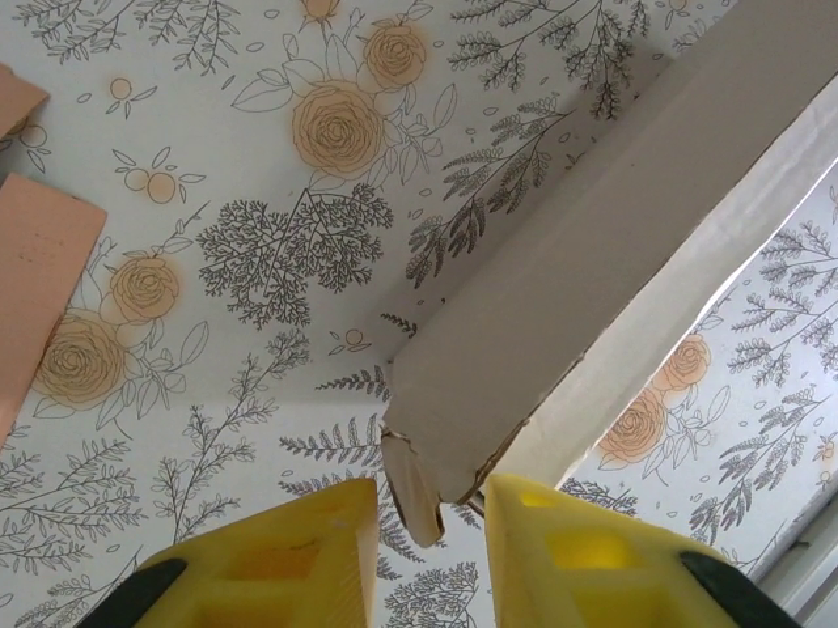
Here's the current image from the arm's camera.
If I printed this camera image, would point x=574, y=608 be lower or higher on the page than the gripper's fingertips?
Point x=574, y=608 is lower in the camera image.
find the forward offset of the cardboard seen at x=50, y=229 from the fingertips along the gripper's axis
Still 12.6 cm.
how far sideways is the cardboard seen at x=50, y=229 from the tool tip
Approximately 15.1 cm left.
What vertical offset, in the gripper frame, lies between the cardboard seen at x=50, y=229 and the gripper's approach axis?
Jog 1.5 cm up.
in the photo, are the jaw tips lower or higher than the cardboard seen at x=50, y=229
In the photo, the jaw tips appear lower than the cardboard seen at x=50, y=229.
